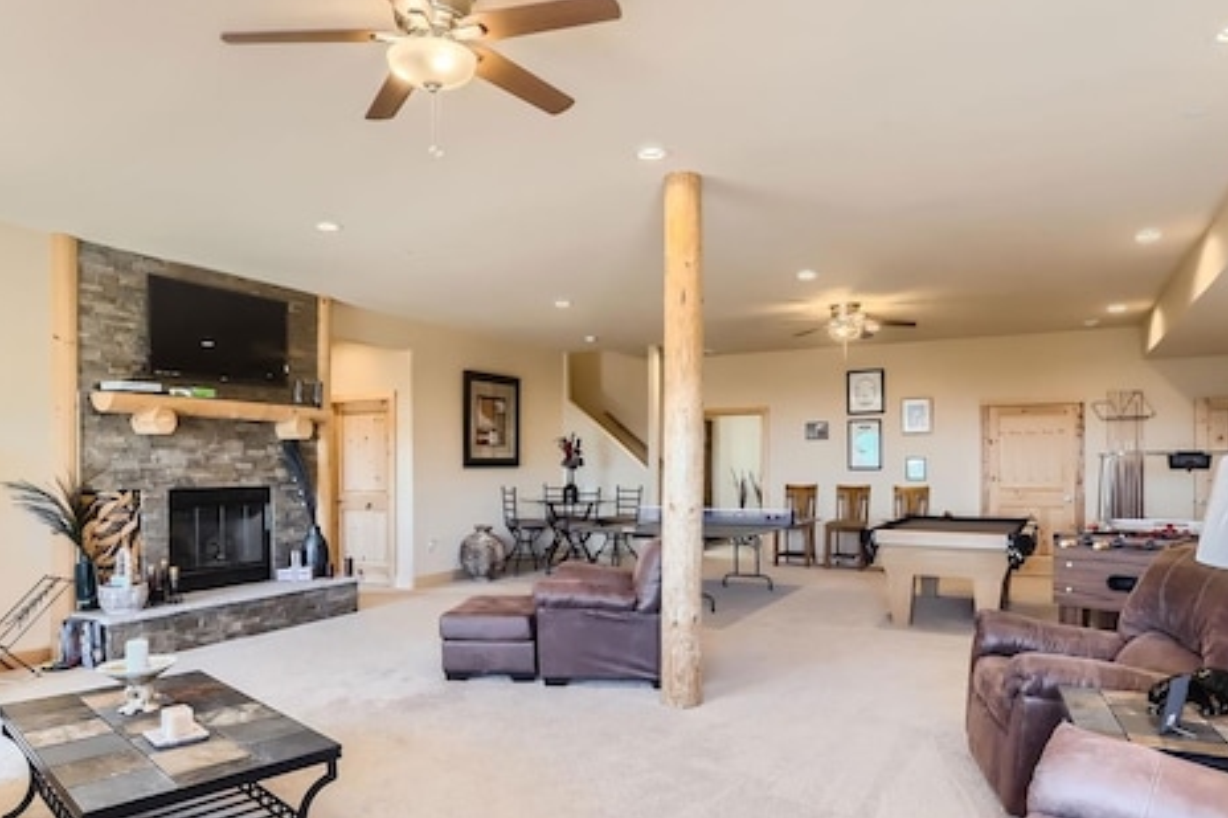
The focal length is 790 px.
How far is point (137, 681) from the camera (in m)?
2.906
